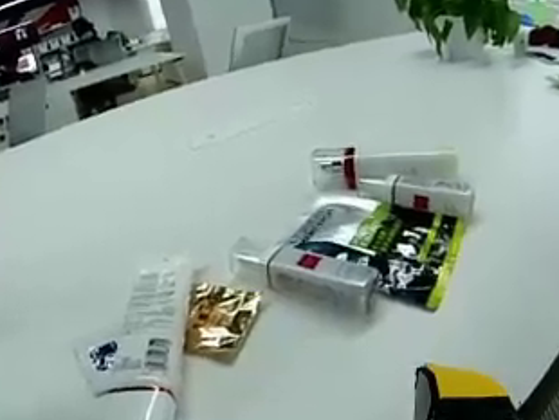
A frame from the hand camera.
- Say the depth of the gold sachet at (222, 316). No need to be exact. Reply in plain English.
- The distance between the camera and the gold sachet at (222, 316) comes out to 275 mm.
- Estimate the distance between the camera and the white tube at (137, 356). No need to be exact. Reply in plain English.
- The estimated depth of the white tube at (137, 356) from the camera is 215 mm.
- Please report the distance between the lens and the dark pouch at (404, 247). No need to be exact. Reply in plain English.
- Measured from the camera, the dark pouch at (404, 247) is 316 mm away.
